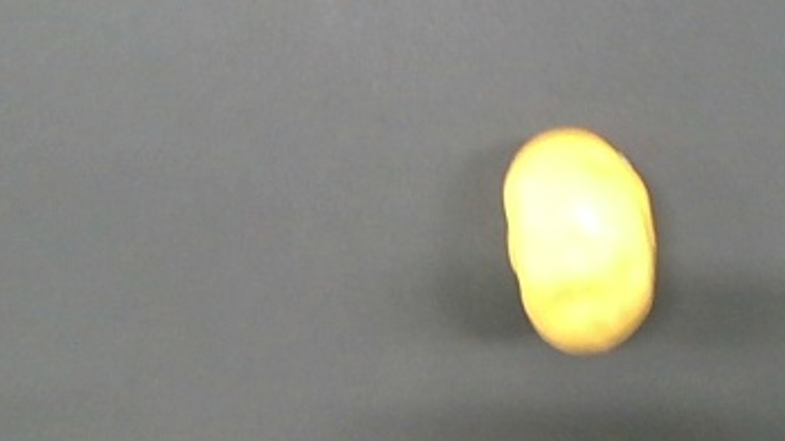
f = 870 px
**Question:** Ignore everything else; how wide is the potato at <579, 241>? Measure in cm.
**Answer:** 6.3 cm.

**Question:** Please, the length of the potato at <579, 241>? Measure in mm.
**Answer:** 96 mm.

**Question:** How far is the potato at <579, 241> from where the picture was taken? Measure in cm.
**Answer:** 35.2 cm.

